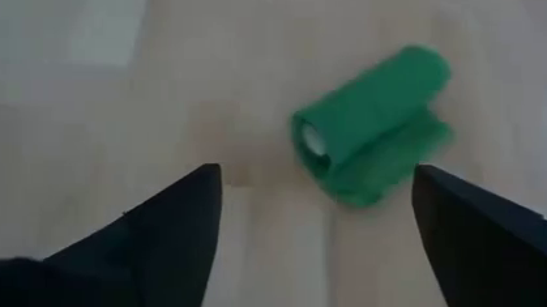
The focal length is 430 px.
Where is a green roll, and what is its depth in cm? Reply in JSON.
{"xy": [367, 132], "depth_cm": 24.1}
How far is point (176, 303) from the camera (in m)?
0.07
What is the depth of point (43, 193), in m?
0.23
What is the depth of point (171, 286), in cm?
7.1
